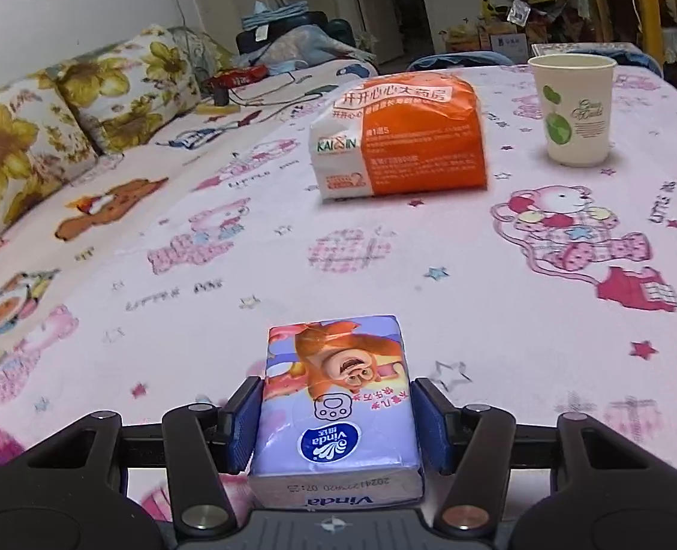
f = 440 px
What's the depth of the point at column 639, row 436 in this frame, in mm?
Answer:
Approximately 124 millimetres.
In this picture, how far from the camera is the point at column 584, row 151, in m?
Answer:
0.305 metres, roughly.
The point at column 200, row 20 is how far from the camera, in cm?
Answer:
The depth is 175.5 centimetres.
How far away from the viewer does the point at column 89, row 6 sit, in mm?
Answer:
It's 1191 millimetres away.
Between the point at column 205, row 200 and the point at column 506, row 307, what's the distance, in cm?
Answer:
Approximately 31.4 centimetres.
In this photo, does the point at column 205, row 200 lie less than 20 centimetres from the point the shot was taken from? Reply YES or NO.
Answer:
NO
